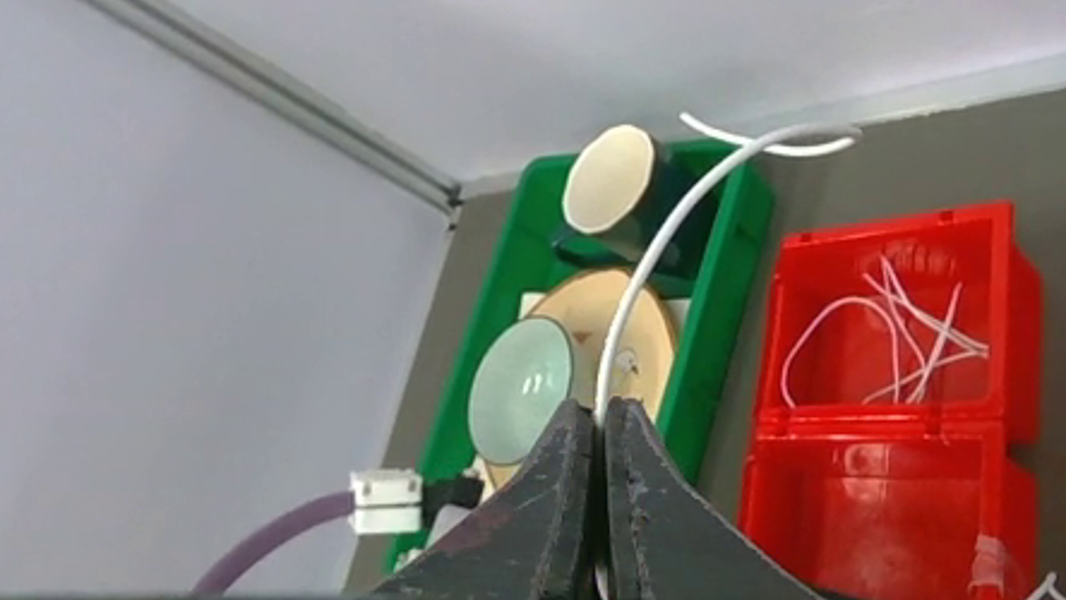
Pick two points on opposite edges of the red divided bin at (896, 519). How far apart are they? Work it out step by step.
Real size ~ 16.3 cm
Edge pixels: (740, 517), (1033, 517)
Apparent size = 1033 - 740 = 293 px
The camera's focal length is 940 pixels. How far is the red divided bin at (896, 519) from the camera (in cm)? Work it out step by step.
Distance from the camera = focal length * real size / apparent size = 940 * 16.3 / 293 = 52.3 cm
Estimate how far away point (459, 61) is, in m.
0.807
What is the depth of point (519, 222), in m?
0.814
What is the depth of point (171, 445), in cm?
83.2
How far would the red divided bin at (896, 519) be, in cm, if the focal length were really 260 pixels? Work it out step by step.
Distance from the camera = focal length * real size / apparent size = 260 * 16.3 / 293 = 14.5 cm
